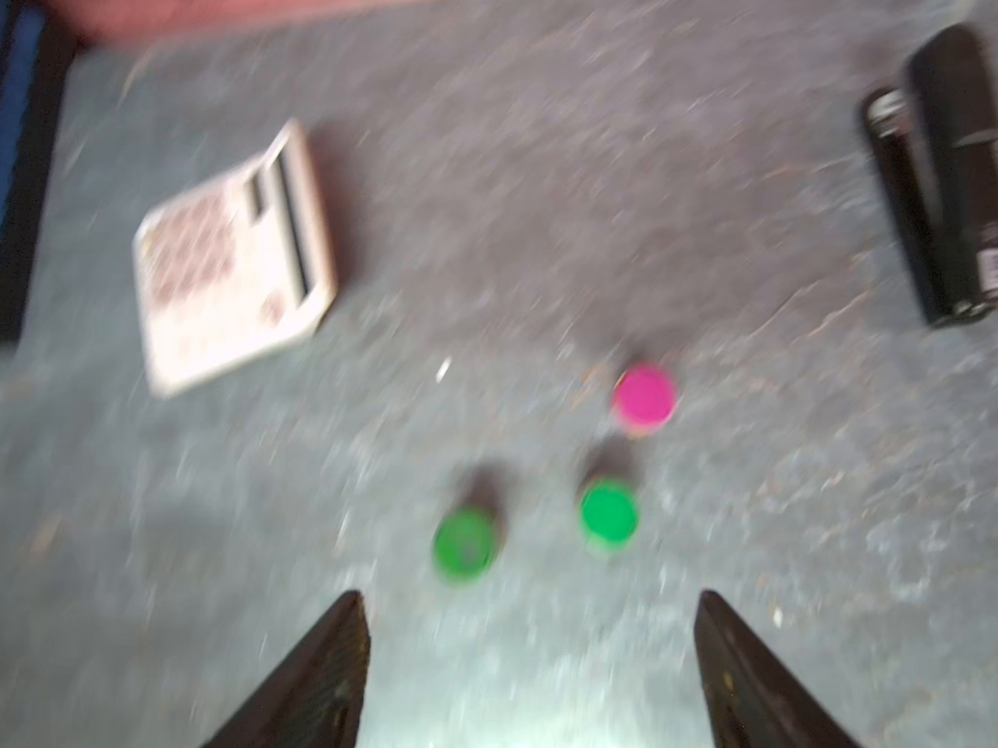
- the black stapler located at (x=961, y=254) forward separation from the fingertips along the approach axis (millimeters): 184
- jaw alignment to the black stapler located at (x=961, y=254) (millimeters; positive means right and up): 232, 30
